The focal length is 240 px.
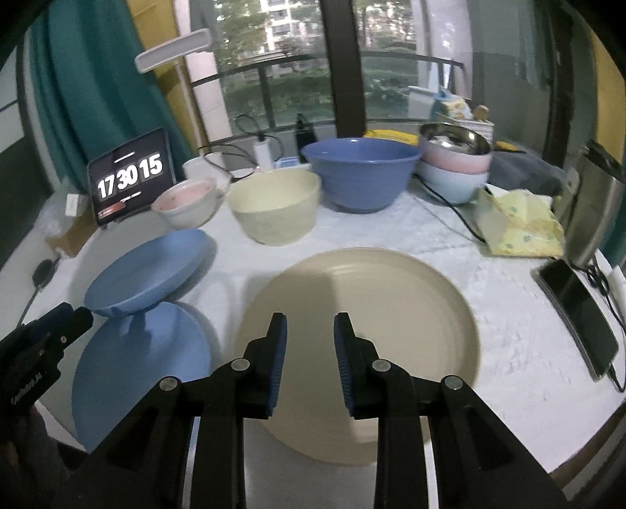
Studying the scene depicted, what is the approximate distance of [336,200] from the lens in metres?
0.315

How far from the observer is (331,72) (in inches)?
17.91

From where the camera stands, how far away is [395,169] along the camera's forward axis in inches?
9.85

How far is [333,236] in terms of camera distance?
0.996 ft

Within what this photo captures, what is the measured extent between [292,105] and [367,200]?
1.842m

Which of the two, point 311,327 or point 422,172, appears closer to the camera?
point 311,327

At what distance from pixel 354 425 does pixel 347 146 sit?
0.369 metres

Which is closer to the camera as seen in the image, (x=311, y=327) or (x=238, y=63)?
(x=311, y=327)

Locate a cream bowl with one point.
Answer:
(274,206)

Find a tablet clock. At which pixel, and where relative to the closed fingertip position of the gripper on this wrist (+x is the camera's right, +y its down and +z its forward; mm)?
(131,176), offset (-415, -219, 296)

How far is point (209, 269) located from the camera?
28.8cm

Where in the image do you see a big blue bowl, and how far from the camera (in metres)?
(360, 172), 0.256 metres

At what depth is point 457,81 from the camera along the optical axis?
56.00 inches

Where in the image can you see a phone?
(579, 309)

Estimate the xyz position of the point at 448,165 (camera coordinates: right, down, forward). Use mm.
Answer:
(178, -115, 258)

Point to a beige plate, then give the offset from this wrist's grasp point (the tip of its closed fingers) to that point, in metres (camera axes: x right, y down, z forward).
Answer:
[364, 313], offset (0.048, 0.016, 0.082)

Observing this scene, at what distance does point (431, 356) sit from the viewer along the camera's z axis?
16.7cm

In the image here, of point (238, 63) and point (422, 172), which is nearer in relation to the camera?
point (422, 172)

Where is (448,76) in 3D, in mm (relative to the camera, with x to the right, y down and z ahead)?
(1247, -1619, 1450)

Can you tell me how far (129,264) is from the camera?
28.9 centimetres

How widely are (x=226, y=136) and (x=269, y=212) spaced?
6.694 ft

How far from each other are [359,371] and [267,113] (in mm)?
2098

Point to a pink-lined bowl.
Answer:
(186,202)
